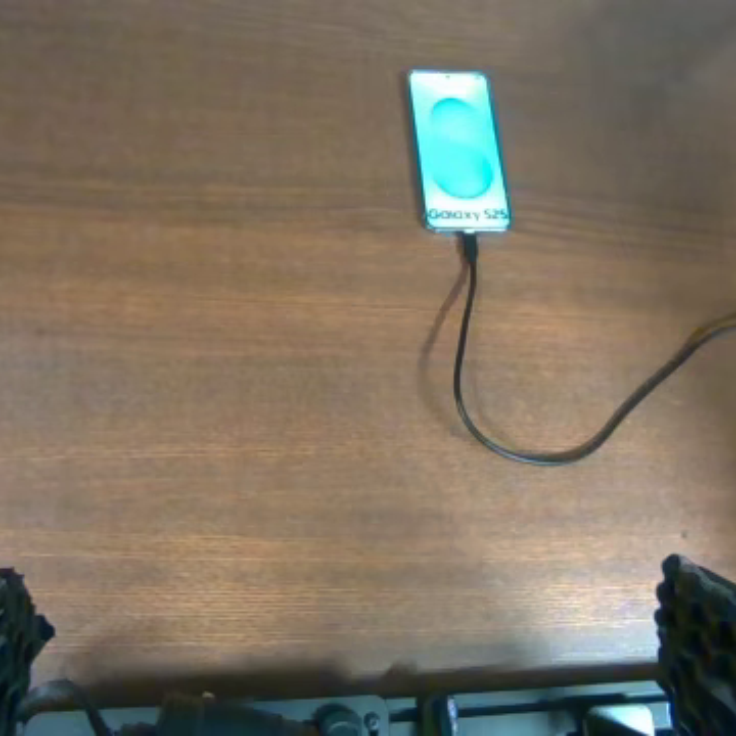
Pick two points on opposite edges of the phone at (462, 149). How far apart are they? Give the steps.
Actual size ≈ 6.8 cm
Endpoints: (418, 154), (498, 145)
Size in the image = sqrt((498 - 418)^2 + (154 - 145)^2) = 81 px
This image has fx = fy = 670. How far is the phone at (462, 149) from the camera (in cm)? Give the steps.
Distance from the camera = focal length * actual size / size in the image = 670 * 6.8 / 81 = 56.2 cm
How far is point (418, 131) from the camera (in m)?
0.53
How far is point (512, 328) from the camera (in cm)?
50.3
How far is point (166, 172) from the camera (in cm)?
49.0
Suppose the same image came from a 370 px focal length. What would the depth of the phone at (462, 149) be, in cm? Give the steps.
Distance from the camera = focal length * actual size / size in the image = 370 * 6.8 / 81 = 31.1 cm
